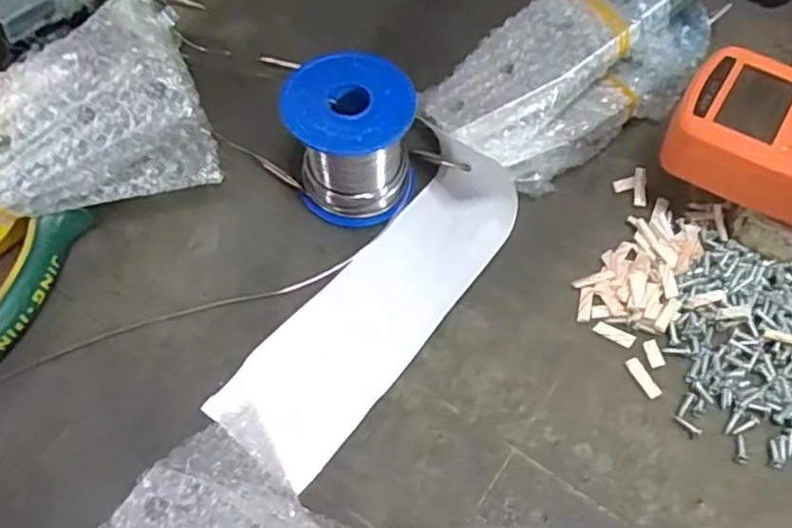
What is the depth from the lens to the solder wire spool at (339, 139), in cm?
32.1
